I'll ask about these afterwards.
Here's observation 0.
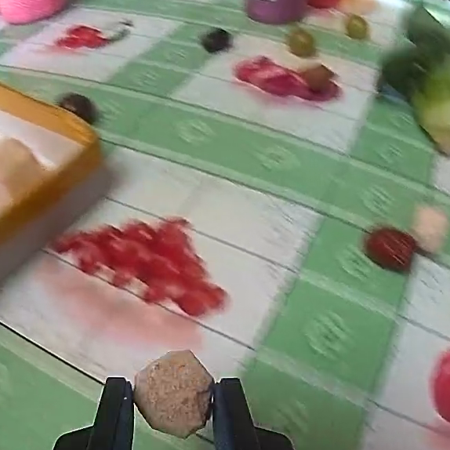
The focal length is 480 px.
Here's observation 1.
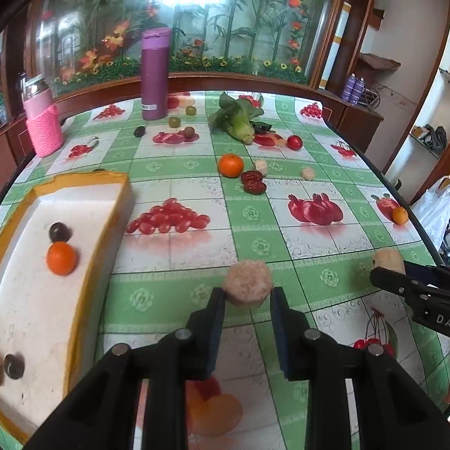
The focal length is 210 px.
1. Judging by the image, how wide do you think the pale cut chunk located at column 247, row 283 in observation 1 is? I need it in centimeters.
3.0 cm.
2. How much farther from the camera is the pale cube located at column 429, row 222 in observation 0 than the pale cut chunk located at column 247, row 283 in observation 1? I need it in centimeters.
10.3 cm.
